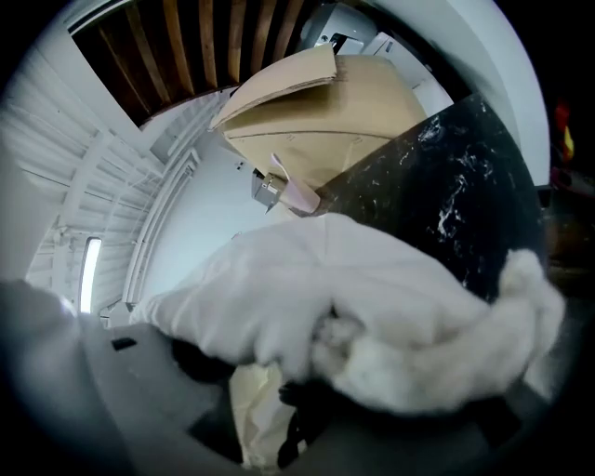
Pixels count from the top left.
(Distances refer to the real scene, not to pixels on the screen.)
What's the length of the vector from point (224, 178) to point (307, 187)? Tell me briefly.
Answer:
2.49 m or so.
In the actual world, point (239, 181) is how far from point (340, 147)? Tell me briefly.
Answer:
The distance is about 2.51 m.
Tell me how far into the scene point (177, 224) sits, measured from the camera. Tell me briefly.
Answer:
Estimated at 2.08 m.
